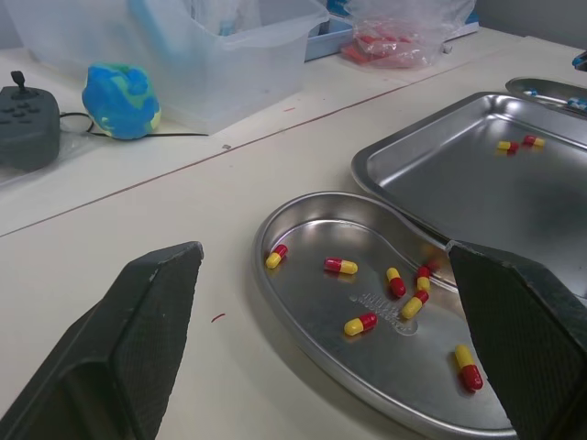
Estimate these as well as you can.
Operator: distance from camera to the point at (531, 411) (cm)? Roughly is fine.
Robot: Roughly 7 cm from the viewpoint.
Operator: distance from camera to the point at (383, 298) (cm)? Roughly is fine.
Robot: Roughly 21 cm from the viewpoint.
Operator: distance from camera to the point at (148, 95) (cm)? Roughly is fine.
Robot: Roughly 31 cm from the viewpoint.
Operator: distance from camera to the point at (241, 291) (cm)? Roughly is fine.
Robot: Roughly 20 cm from the viewpoint.
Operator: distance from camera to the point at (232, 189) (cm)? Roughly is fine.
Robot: Roughly 28 cm from the viewpoint.
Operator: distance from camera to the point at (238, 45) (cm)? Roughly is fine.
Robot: Roughly 30 cm from the viewpoint.
